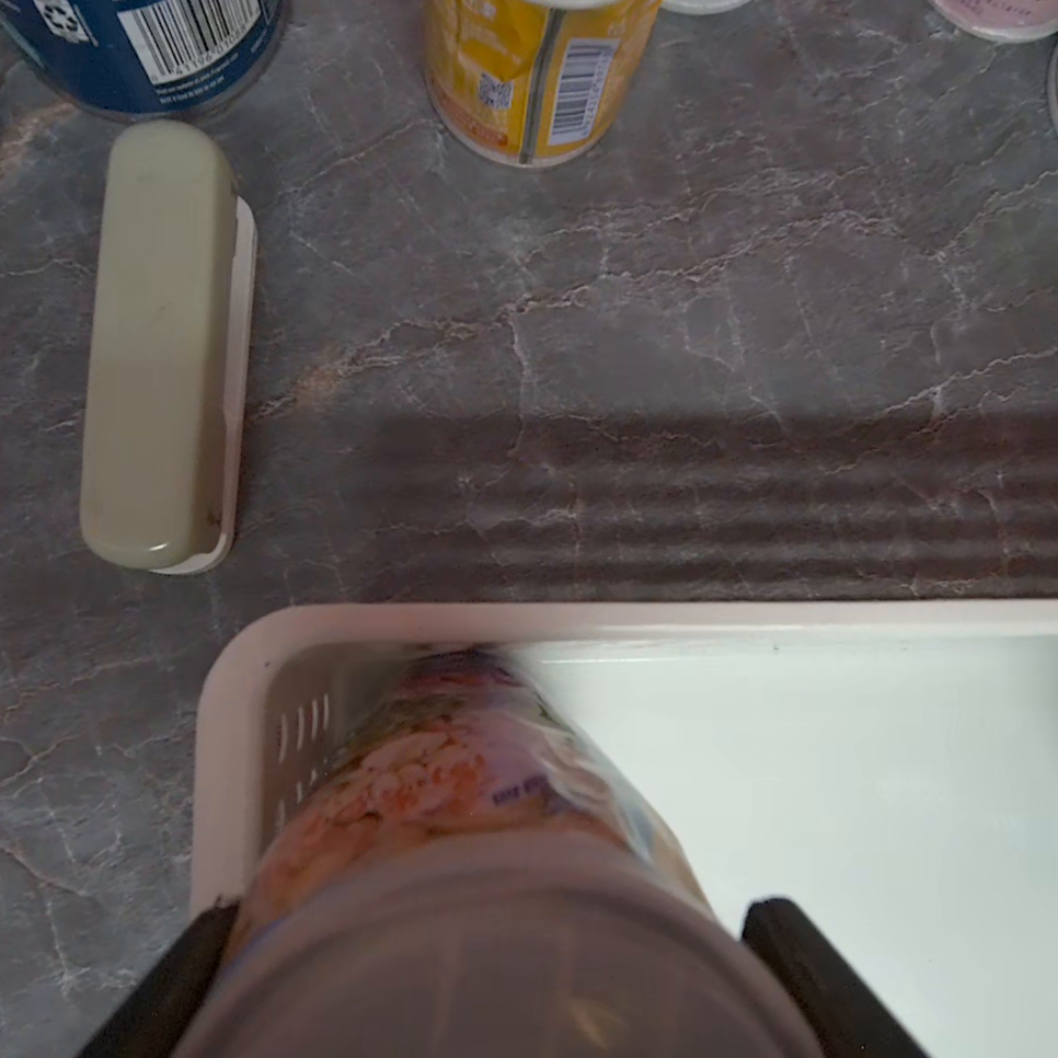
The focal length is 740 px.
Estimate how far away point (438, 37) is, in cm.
20.3
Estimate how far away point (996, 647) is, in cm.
22.8
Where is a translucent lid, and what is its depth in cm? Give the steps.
Pixel: (492, 1015)
Opposite edges: (204, 1008), (793, 1008)
Apparent span = 793 - 204 = 589 px
Physical span: about 5.1 cm
Distance = focal length * physical span / apparent span = 740 * 5.1 / 589 = 6.4 cm
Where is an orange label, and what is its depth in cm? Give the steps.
Pixel: (528, 67)
Opposite edges: (426, 42), (631, 75)
Apparent span = sqrt((631 - 426)^2 + (75 - 42)^2) = 208 px
Physical span: about 5.8 cm
Distance = focal length * physical span / apparent span = 740 * 5.8 / 208 = 20.6 cm
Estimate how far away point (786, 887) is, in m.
0.214
